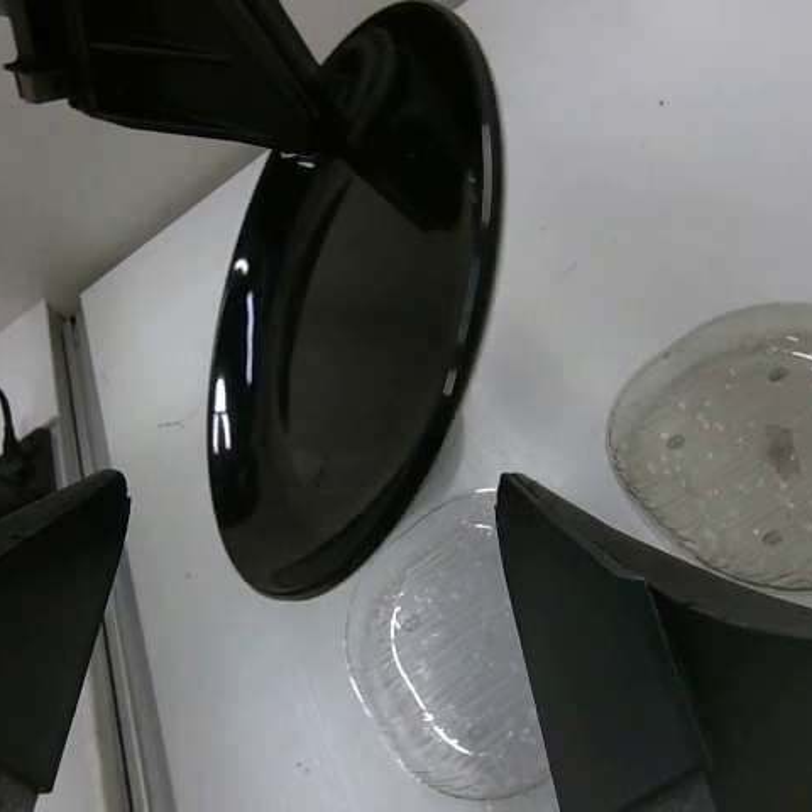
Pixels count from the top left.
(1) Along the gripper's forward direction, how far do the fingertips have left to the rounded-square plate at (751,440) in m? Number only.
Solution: 0.121
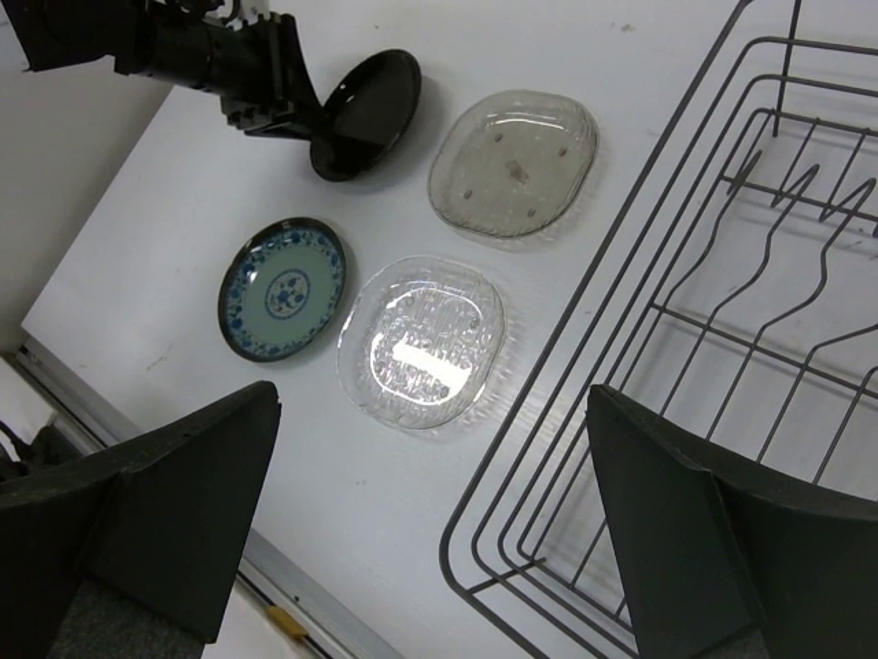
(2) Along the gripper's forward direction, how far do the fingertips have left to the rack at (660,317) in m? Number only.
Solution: 0.177
